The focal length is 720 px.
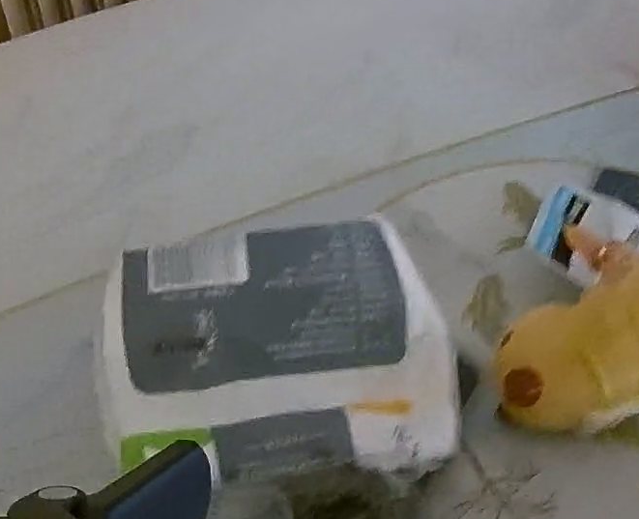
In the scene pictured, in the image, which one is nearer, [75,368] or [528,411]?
[528,411]

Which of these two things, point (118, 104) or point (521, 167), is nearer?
point (521, 167)

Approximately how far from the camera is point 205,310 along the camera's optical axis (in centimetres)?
23.1

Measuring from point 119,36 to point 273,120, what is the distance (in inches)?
7.28

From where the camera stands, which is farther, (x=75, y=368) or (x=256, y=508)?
(x=75, y=368)

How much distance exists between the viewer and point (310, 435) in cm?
23.4

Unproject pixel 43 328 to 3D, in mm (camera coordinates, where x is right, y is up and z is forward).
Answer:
(-125, -30, 310)

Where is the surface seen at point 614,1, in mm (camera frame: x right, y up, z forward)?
(230, 210, 520)

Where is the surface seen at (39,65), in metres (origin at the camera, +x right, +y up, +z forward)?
(-0.211, 0.141, 0.496)

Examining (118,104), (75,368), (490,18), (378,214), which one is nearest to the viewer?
(75,368)

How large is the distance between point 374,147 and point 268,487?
21.5cm

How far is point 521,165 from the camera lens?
0.37m

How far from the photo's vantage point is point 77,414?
0.900ft

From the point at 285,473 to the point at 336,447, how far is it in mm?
19

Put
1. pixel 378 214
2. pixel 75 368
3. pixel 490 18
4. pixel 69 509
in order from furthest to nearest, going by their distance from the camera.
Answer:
pixel 490 18 > pixel 378 214 > pixel 75 368 > pixel 69 509

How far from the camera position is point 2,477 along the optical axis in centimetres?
25.4

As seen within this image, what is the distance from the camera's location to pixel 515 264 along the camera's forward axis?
0.32 meters

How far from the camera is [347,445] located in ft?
0.76

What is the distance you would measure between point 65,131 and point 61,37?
5.74 inches

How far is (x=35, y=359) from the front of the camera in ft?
0.97

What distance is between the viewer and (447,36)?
48.1cm

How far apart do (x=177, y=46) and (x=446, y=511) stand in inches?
14.99

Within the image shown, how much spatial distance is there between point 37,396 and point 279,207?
5.83 inches
